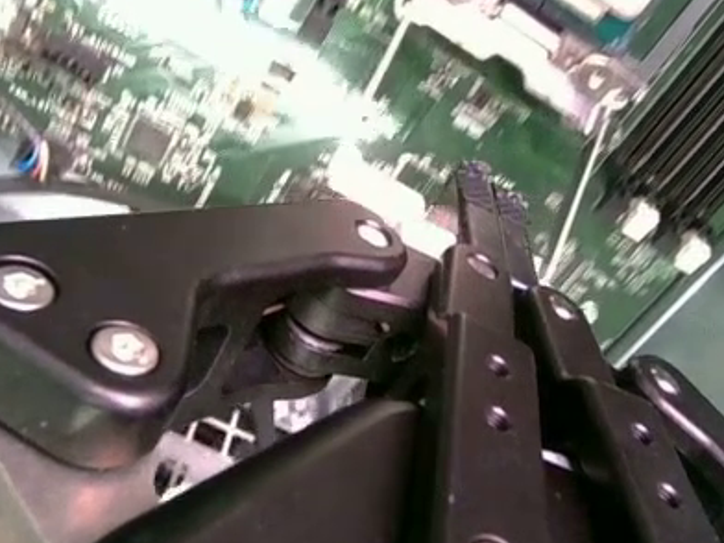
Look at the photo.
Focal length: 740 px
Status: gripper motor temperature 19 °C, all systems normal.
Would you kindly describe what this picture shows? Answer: A black robotic gripper with its two slim fingers close together is positioned over a green circuit board covered in small electronic components.
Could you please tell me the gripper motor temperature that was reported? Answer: The reported gripper motor temperature is 19 °C.
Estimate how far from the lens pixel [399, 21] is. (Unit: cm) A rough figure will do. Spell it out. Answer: Twenty centimetres
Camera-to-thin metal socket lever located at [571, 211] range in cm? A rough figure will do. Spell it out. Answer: Twenty-two centimetres
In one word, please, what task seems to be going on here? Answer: Assembly
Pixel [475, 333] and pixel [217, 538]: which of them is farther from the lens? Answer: Pixel [475, 333]
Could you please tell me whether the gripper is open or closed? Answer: Closed or nearly closed
